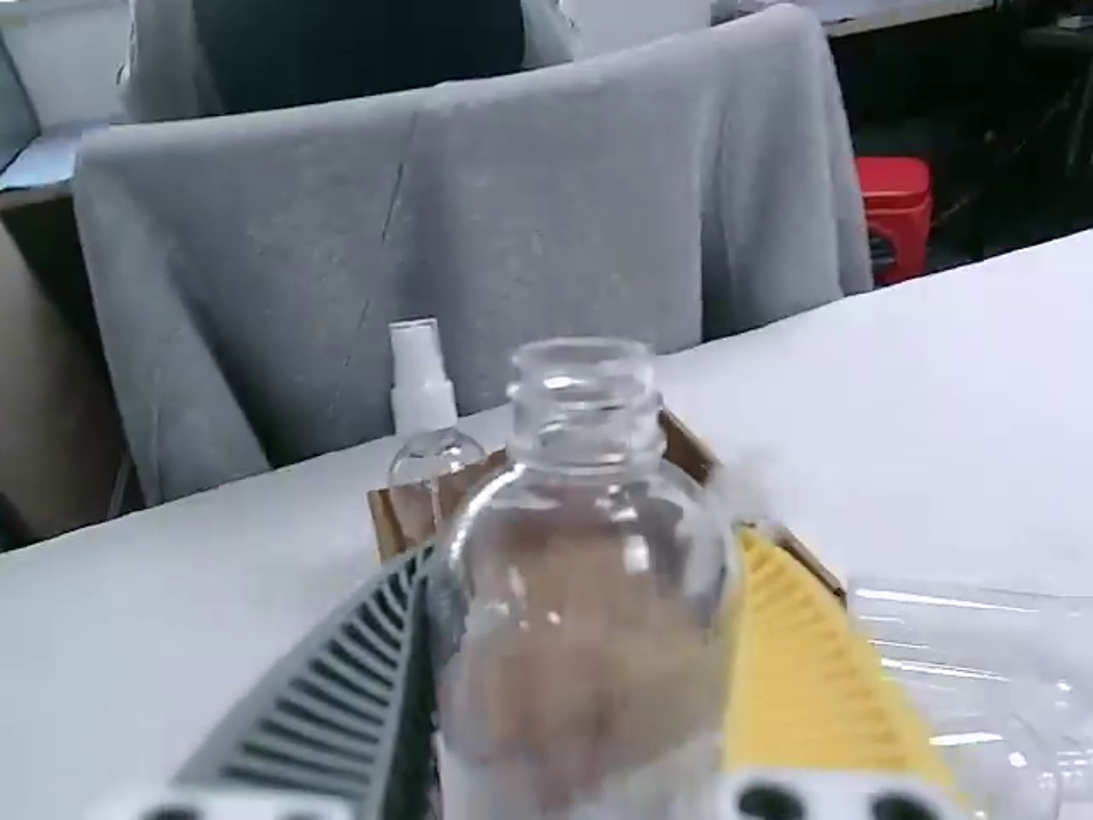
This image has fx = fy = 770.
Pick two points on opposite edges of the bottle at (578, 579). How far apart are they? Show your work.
Physical span: about 4.3 cm
Edges: (429, 579), (740, 579)
Span in pixels = 740 - 429 = 311 px
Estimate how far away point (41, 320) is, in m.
1.214
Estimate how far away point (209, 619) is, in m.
0.387
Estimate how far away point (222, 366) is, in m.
0.480
